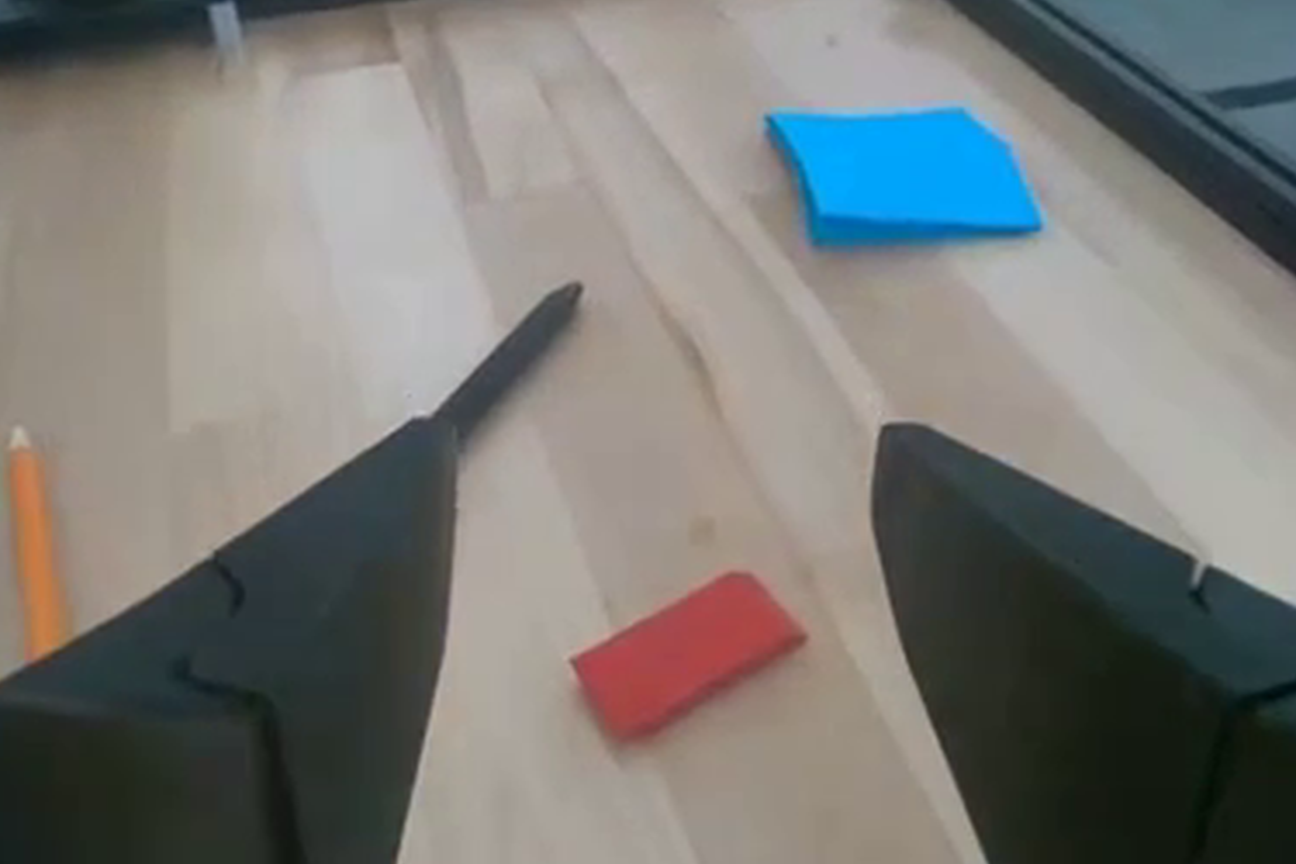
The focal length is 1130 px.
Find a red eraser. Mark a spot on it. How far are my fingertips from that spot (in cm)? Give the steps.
Where the fingertips would meet: pixel (685, 491), depth ≈ 10.9 cm
Red eraser: pixel (682, 648), depth ≈ 24.0 cm
Ahead = object depth - fingertip depth = 24.0 - 10.9 = 13.1 cm
Right of the fingertips ≈ 1.2 cm
Down from the fingertips ≈ 5.6 cm
Total distance = √(ahead² + right² + down²) = √(13.1² + 1.2² + 5.6²) = 14.3 cm
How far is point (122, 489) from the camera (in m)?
0.283
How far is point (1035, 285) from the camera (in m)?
0.342
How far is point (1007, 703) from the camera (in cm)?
8.2
